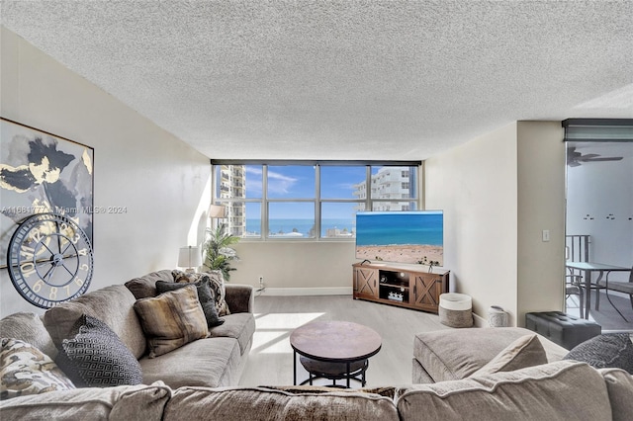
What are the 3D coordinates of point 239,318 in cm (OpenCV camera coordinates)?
(-71, 100, 268)

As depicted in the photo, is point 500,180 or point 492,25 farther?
point 500,180

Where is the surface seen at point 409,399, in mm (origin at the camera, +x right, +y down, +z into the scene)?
(236, 478, 730)

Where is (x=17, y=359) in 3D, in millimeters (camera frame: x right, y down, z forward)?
(-1082, 538, 1045)

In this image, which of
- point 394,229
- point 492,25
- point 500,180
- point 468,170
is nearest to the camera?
point 492,25

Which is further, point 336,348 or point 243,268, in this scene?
point 243,268

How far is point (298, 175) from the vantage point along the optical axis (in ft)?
18.0

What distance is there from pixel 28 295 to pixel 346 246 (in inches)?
171

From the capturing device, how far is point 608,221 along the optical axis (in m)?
3.43

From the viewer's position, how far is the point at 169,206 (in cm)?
356

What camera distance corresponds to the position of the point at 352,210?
555 centimetres

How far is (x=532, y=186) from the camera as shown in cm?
312

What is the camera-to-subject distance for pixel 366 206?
18.1 ft

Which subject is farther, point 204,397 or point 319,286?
point 319,286

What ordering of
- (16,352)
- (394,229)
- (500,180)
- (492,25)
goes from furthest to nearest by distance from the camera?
(394,229)
(500,180)
(492,25)
(16,352)

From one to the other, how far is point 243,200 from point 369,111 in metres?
3.36

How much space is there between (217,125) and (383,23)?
228cm

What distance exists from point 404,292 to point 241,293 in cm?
274

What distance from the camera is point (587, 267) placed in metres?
3.41

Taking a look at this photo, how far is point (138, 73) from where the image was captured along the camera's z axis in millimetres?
2064

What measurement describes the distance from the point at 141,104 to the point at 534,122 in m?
3.97

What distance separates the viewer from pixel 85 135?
7.26 feet

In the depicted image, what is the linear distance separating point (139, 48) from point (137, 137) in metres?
1.37
